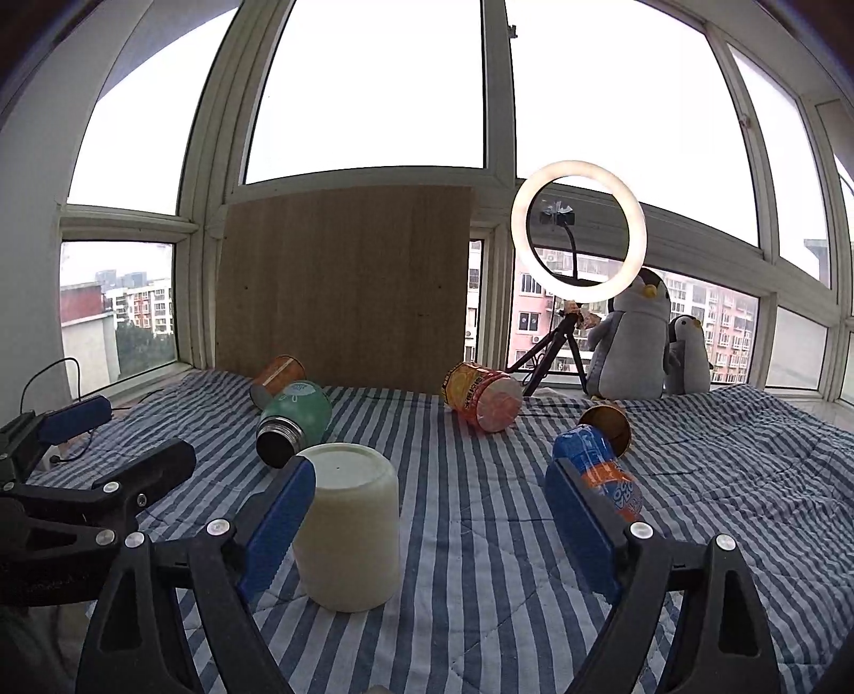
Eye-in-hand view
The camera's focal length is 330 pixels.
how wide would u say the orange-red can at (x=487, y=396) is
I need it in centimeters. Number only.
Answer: 7.7
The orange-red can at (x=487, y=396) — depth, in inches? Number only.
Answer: 16.5
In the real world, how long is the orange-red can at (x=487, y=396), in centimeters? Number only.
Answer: 11.6
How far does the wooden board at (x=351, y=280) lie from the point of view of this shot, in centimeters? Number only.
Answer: 58.9
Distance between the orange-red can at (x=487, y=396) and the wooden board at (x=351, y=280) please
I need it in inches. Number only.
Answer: 13.5
